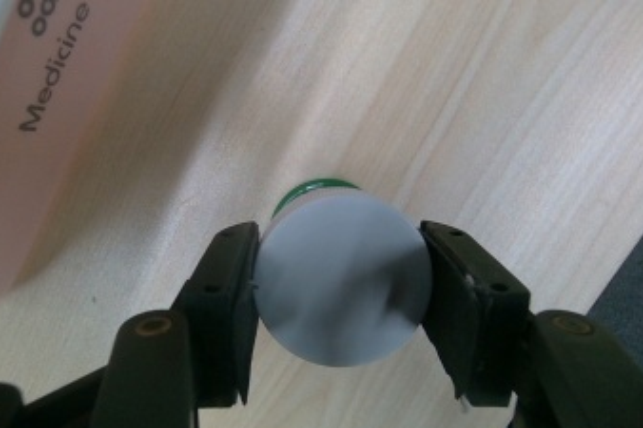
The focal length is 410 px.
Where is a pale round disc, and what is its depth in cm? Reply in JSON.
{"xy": [341, 271], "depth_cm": 8.7}
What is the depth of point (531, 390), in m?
0.069
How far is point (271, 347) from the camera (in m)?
0.154
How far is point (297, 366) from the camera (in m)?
0.156
